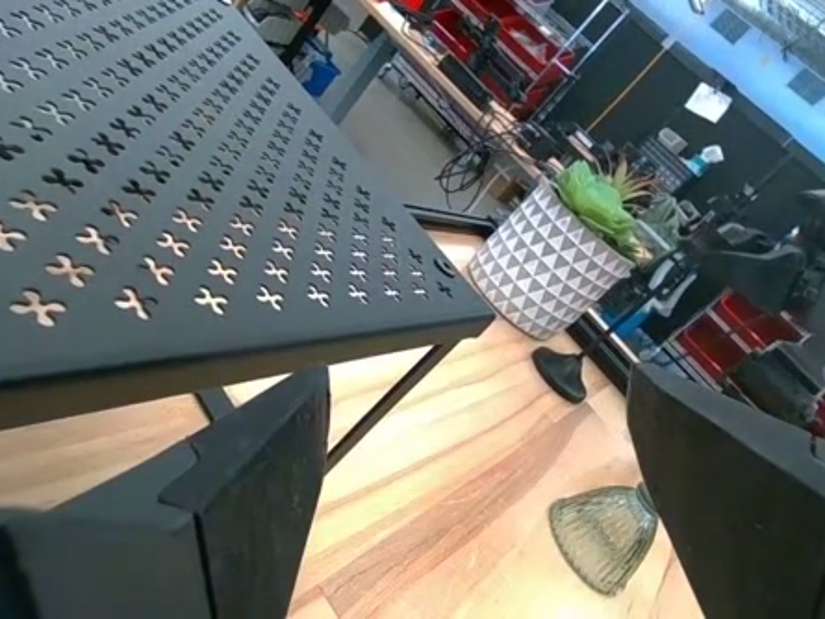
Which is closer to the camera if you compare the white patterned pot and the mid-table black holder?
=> mid-table black holder
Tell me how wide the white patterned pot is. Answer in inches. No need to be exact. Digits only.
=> 5
